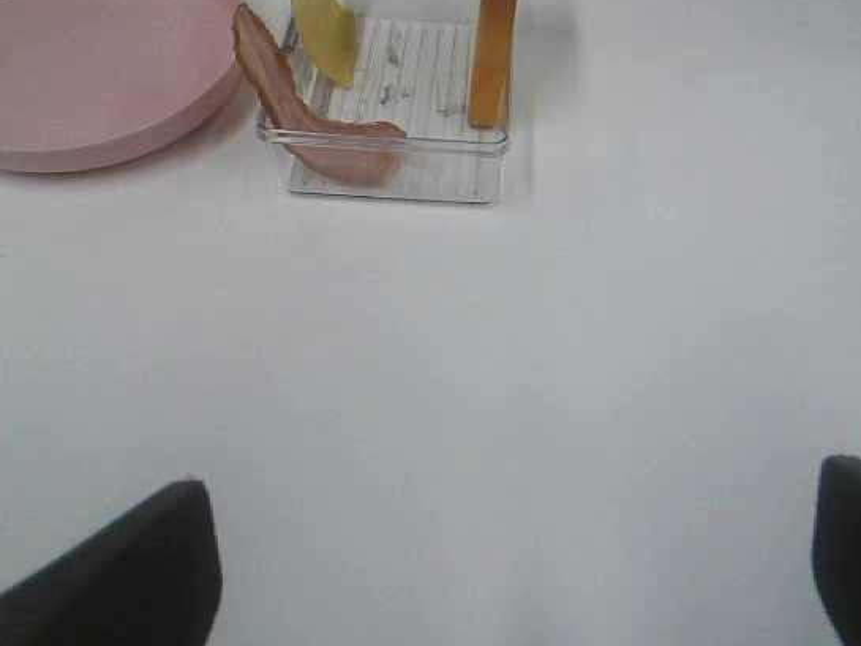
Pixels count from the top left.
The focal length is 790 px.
Q1. lateral delta fingertips to the bacon strip
Round it. Say it as you would aloud.
A1. left: twelve centimetres

Q2. How far forward, along the gripper's axis, is the bacon strip from the tips of the jaws? Round it. Say it as you would aloud.
A2. thirty-three centimetres

